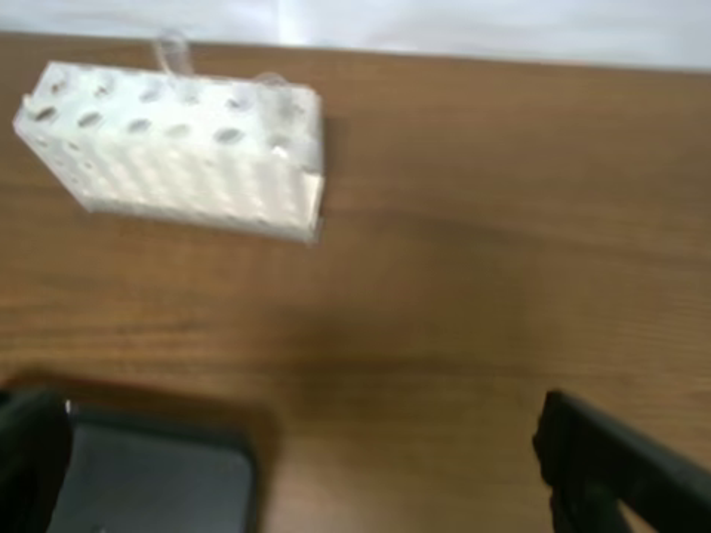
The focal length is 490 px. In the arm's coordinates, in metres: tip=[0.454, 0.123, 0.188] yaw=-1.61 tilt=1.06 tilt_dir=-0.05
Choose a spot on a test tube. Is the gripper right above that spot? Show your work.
Test tube: pixel (174, 57)
Going straight down, the gripper lands at: (327, 476)
Gap right in the image ≈ -0.137 m
Gap up in the image ≈ 0.338 m
Image right, in the arm's axes = (cos(yaw), sin(yaw)) = (cos(-1.61), sin(-1.61)) = (-0.039, -0.999)
Image up, in the arm's axes = (-sin(yaw), cos(yaw)) = (0.999, -0.039)
Move = gap right · image right + gap up · image up = -0.137 · (-0.039, -0.999) + 0.338 · (0.999, -0.039) = (0.343, 0.124) m
Goal = tip + move = (0.454, 0.123) + (0.343, 0.124) = (0.797, 0.247) m
Length of the move = √(0.343² + 0.124²) = 0.365 m
Lined up (within 0.02 m)? 0.365 ≥ 0.02, so no
